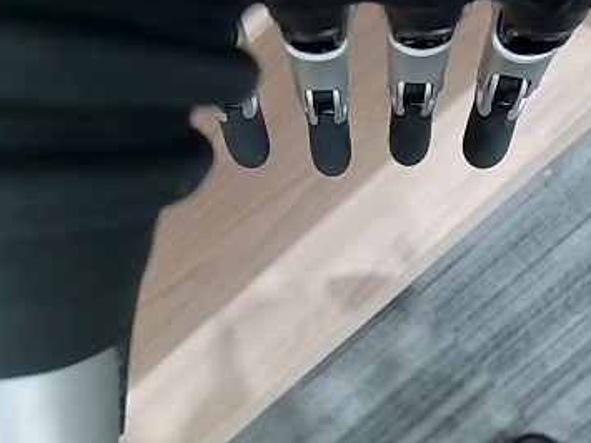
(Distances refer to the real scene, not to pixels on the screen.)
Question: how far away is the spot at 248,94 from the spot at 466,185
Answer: 56.7 centimetres

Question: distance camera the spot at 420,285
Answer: 64.1 centimetres

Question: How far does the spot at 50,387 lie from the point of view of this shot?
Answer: 6.5 centimetres

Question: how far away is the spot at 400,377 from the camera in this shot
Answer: 61.5 centimetres

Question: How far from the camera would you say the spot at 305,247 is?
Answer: 62.5 centimetres

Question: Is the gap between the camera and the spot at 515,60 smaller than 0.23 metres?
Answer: Yes

